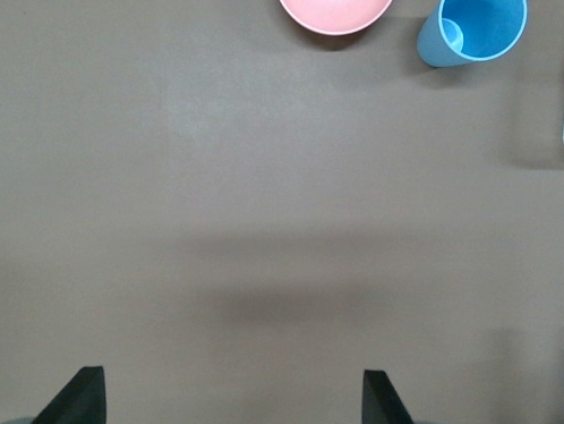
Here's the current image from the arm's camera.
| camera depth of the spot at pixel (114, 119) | 52.7 cm |
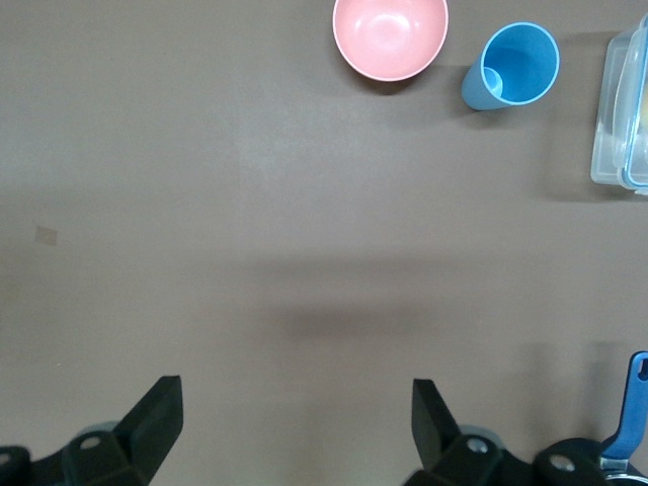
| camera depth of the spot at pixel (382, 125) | 52.6 cm |
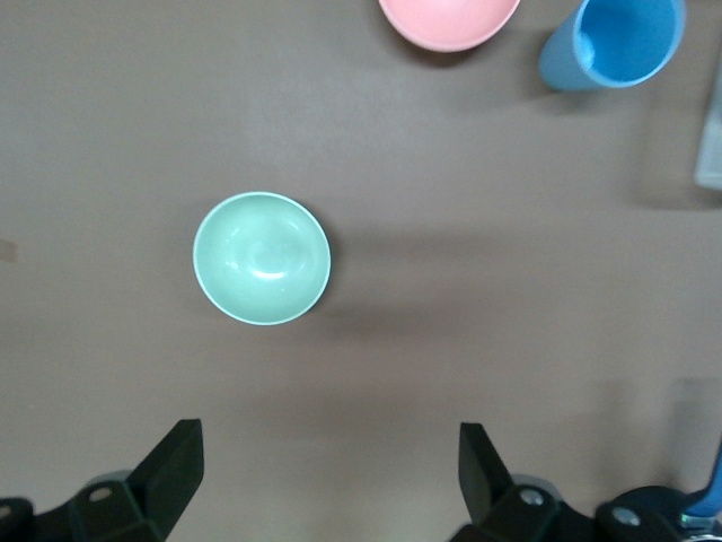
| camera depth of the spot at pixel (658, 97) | 45.2 cm |
